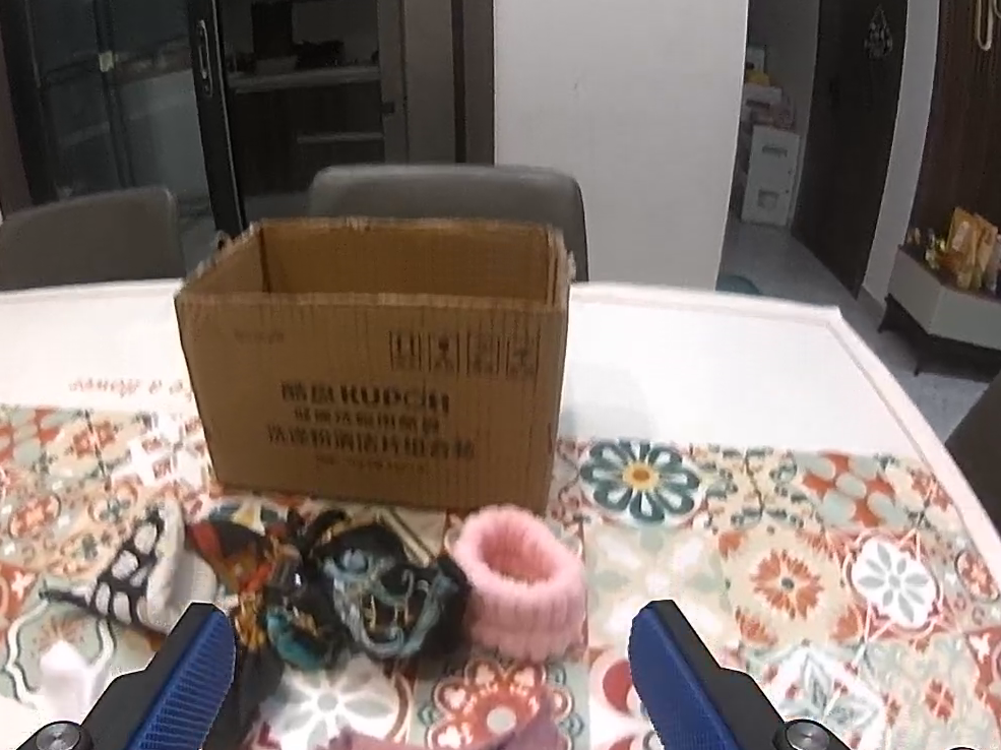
**Which would be harder to squeeze onto a nearly full shelf, the pink knitted cuff or the box at (361,361)?**
the box

**Which would need a bigger patch of clear table to be put down, the pink knitted cuff or the box at (361,361)?**
the box

